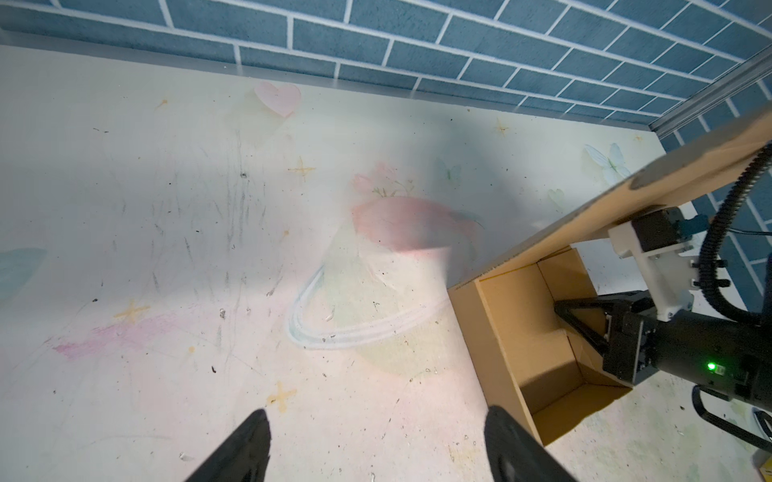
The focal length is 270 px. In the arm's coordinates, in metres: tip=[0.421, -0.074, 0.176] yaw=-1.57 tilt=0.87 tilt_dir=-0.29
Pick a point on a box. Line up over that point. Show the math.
Box: pixel (537, 365)
Going straight down, the gripper lands at: (313, 392)
Error right in the image: about 0.260 m
Error up in the image: about 0.020 m
Image right, in the arm's axes = (cos(yaw), sin(yaw)) = (cos(-1.57), sin(-1.57)) = (0.001, -1.000)
Image up, in the arm's axes = (-sin(yaw), cos(yaw)) = (1.000, 0.001)
Move = error right * image right + error up * image up = 0.260 * (0.001, -1.000) + 0.020 * (1.000, 0.001) = (0.020, -0.260) m
New position = tip + move = (0.421, -0.074) + (0.020, -0.260) = (0.441, -0.334) m
Distance to move = sqrt(0.020^2 + (-0.260)^2) = 0.261 m
Already lined up (within 0.02 m)? 0.261 >= 0.02, so no
